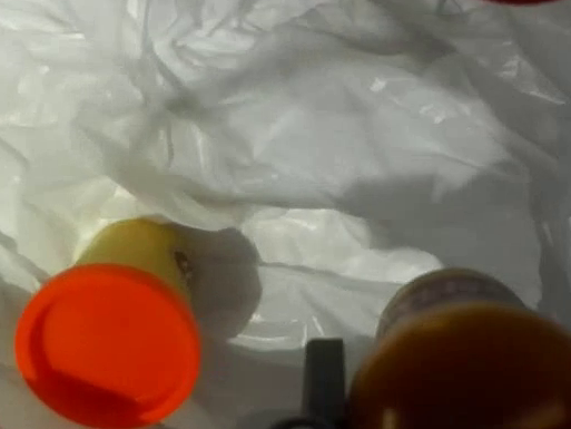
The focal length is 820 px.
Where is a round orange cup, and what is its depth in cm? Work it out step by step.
Pixel: (107, 332)
Edge pixels: (14, 342), (191, 314)
Span in pixels = sqrt((191 - 14)^2 + (342 - 314)^2) = 179 px
Actual span ≈ 4.8 cm
Distance from the camera = focal length * actual span / span in pixels = 820 * 4.8 / 179 = 22.0 cm
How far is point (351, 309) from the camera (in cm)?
26.9
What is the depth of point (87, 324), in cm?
22.0
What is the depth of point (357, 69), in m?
0.226
